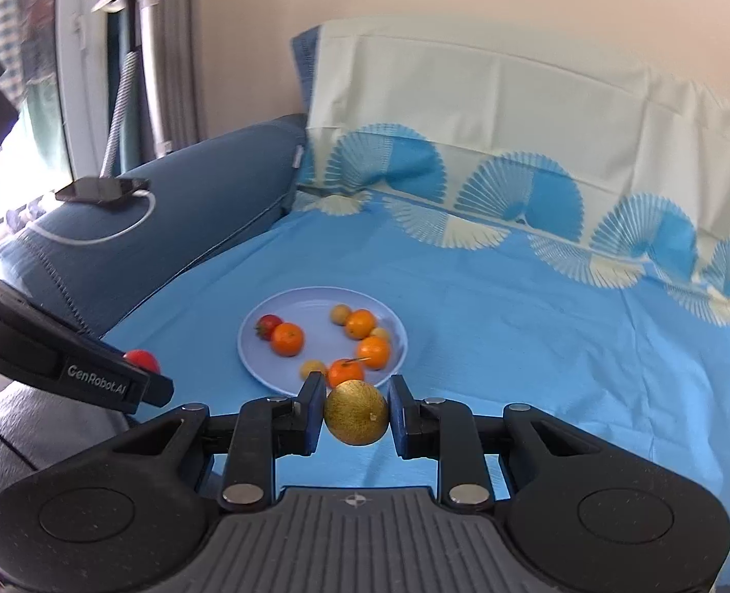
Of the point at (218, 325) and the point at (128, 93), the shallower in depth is the point at (218, 325).
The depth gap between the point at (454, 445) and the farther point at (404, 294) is 483 mm.
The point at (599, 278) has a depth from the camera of 612 mm.
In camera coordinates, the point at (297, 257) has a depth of 619 mm.
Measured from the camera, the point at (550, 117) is 633 mm away.
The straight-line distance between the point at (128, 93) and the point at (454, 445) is 998 mm.
